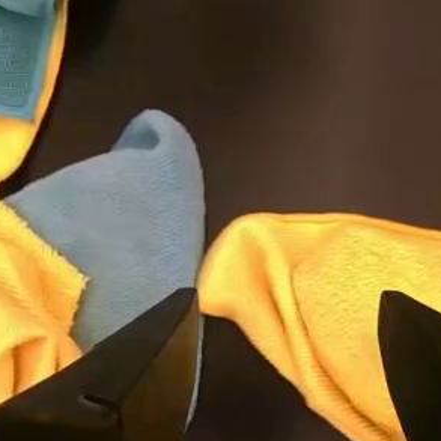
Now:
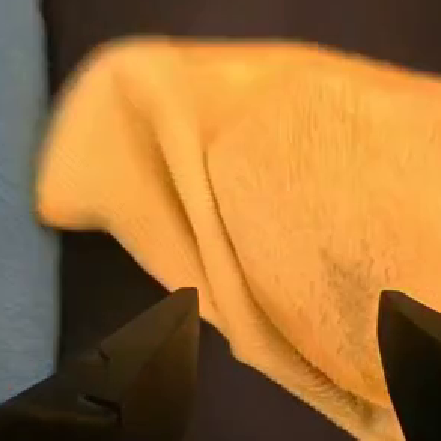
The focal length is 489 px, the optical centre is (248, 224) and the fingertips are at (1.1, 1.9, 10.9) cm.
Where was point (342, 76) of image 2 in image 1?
[373, 230]
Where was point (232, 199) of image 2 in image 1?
[307, 302]
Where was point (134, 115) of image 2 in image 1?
[251, 254]
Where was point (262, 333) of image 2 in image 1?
[324, 387]
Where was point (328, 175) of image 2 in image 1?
[366, 288]
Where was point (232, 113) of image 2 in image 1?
[307, 252]
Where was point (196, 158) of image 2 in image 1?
[286, 279]
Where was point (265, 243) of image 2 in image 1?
[327, 328]
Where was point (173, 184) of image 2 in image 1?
[272, 294]
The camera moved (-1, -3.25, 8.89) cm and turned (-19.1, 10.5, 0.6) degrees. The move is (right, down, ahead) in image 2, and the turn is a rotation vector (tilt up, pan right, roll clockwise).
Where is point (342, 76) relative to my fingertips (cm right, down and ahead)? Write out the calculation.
Match in image 1: (373, 230)
Lens distortion: small
With the camera's turn undone = (373, 230) rotated by (19.1, -10.5, -0.6) degrees = (283, 62)
Parallax in x = 283 − 342 = -59 px
Pixels from centre = 283 − 248 = 35 px
Depth = (focal length × move right − pixels from centre × move ahead) / parallax = (489 × (-1) − 35 × 8.89) / (-59) = (-489 − 311.15) / (-59) = -800.15 / (-59) = 13.6 cm
Right of the camera = (x − centre x) × depth / focal length = (342 − 248) × 13.6 / 489 = 2.6 cm
Down from the camera = (y − centre y) × depth / focal length = (76 − 224) × 13.6 / 489 = -4.1 cm
From the fingertips = (right, down, depth) − fingertips = (2.6, -4.1, 13.6) − (1.1, 1.9, 10.9) = (1.5, -6.0, 2.7) cm
Is that point where the fingertips would close? no
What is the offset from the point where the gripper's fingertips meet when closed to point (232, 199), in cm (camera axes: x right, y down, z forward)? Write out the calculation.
Match in image 1: (307, 302)
Lens distortion: small
With the camera's turn undone = (307, 302) rotated by (19.1, -10.5, -0.6) degrees = (216, 137)
Parallax in y = 137 − 199 = -62 px
Pixels from centre = 137 − 224 = -87 px
Depth = (focal length × move down − pixels from centre × move ahead) / parallax = (489 × (-3.25) − (-87) × 8.89) / (-62) = (-1589.25 − (-773.43)) / (-62) = -815.82 / (-62) = 13.2 cm
Right of the camera = (x − centre x) × depth / focal length = (232 − 248) × 13.2 / 489 = -0.4 cm
Down from the camera = (y − centre y) × depth / focal length = (199 − 224) × 13.2 / 489 = -0.7 cm
From the fingertips = (right, down, depth) − fingertips = (-0.4, -0.7, 13.2) − (1.1, 1.9, 10.9) = (-1.5, -2.6, 2.3) cm
Is that point where the fingertips would close? no
